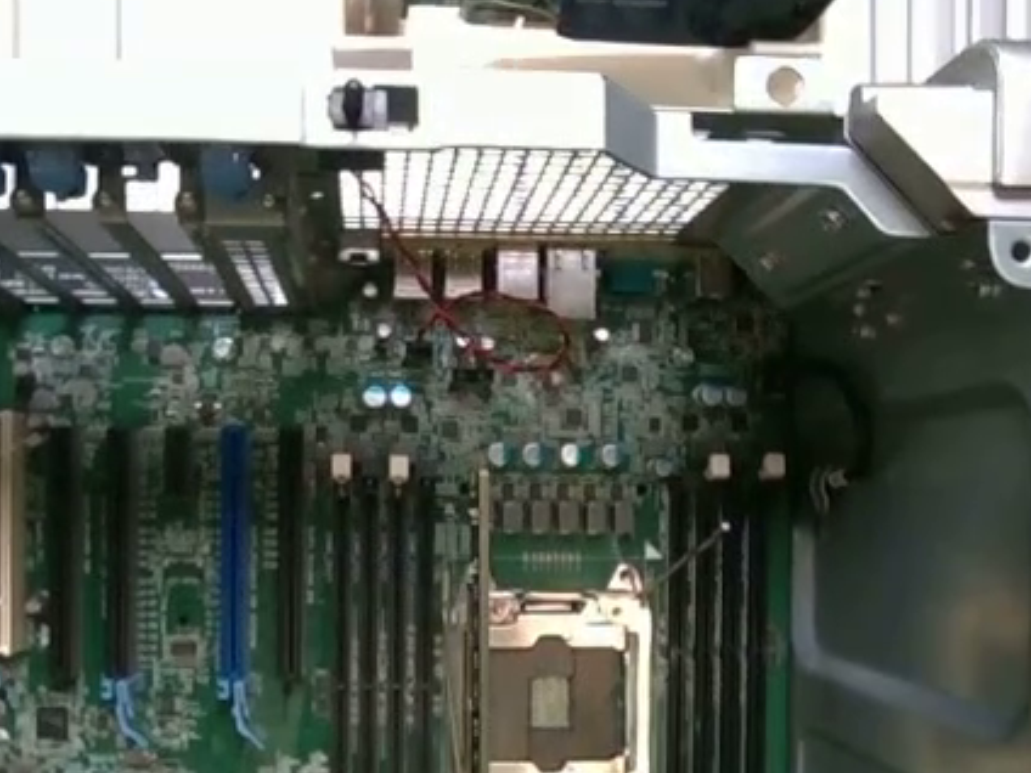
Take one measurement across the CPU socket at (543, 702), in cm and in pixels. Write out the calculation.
Physical size ≈ 6.2 cm
Edges: (482, 702), (648, 702)
Apparent size = 648 - 482 = 166 px
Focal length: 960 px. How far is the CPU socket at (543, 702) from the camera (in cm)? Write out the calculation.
Depth = focal length * physical size / apparent size = 960 * 6.2 / 166 = 35.9 cm
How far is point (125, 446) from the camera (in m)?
0.346
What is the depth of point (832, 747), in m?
0.333
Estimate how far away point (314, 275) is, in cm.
33.8
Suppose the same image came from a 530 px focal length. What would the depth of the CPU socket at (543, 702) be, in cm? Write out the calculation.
Depth = focal length * physical size / apparent size = 530 * 6.2 / 166 = 19.8 cm
